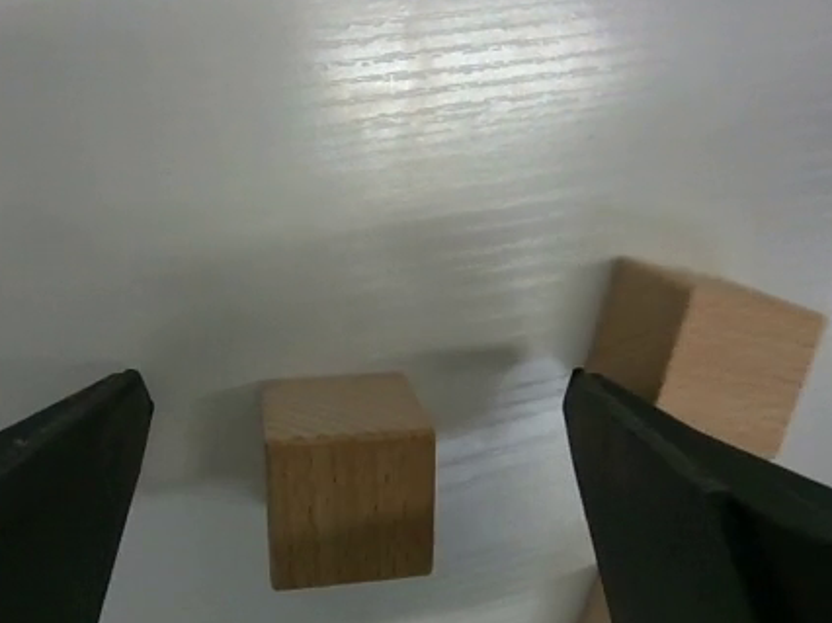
From the camera's view, is the claim 'the plain wood block at x=348, y=440 is not right of the small light-brown wooden cube at x=717, y=352' mistaken? Answer: no
After a horizontal flip of the picture, which one should I tell a viewer is the leftmost, the small light-brown wooden cube at x=717, y=352 or the plain wood block at x=348, y=440? Answer: the small light-brown wooden cube
